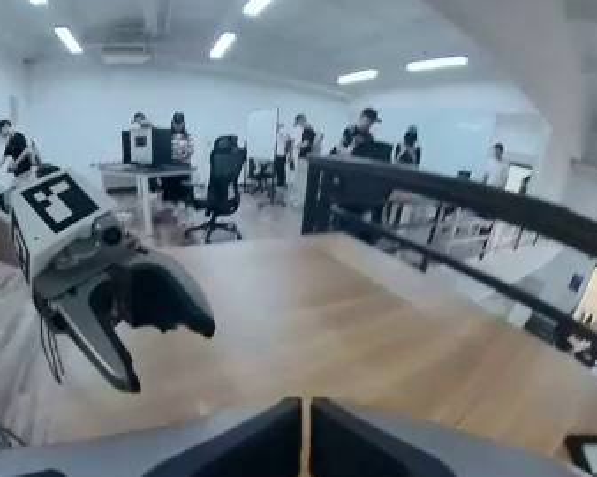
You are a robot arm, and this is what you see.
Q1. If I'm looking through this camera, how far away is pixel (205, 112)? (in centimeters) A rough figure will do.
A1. About 610 cm.

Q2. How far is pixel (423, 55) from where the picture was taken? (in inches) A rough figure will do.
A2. About 189 in.

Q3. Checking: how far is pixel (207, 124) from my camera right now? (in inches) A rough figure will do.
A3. About 243 in.

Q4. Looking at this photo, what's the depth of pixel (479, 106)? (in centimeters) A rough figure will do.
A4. About 450 cm.

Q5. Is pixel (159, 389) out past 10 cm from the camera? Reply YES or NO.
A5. YES.

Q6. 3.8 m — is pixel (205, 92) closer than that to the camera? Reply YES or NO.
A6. NO.

